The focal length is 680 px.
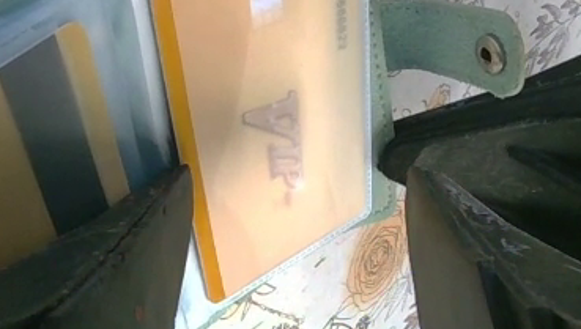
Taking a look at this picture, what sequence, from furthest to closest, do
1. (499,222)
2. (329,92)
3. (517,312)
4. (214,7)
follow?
(329,92), (214,7), (499,222), (517,312)

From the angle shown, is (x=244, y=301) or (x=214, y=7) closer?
(x=214, y=7)

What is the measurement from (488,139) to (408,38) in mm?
36

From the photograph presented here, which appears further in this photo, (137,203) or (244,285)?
(244,285)

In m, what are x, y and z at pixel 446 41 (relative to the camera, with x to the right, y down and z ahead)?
(0.042, -0.033, 0.178)

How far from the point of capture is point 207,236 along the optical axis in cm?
16.0

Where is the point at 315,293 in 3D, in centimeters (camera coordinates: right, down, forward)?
(0.8, 4.1, 22.3)

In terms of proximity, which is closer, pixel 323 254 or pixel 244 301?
pixel 244 301

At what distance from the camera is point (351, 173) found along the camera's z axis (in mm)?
187

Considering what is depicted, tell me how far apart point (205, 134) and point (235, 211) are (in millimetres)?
24

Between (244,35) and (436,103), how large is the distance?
0.12 m

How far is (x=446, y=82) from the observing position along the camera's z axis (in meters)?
0.24

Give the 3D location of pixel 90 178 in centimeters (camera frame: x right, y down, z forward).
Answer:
(-3.6, 0.2, 12.5)

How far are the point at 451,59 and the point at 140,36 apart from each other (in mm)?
89

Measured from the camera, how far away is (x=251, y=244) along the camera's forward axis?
171 mm

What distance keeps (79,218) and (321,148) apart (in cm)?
6.9

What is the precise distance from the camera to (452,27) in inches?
6.88

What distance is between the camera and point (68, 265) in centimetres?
9.1

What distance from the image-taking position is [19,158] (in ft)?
0.36

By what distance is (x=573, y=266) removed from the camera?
0.09 metres

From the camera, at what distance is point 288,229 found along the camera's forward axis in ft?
0.58

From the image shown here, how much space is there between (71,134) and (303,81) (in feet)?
0.20

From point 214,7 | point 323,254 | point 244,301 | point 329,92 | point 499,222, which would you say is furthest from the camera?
point 323,254
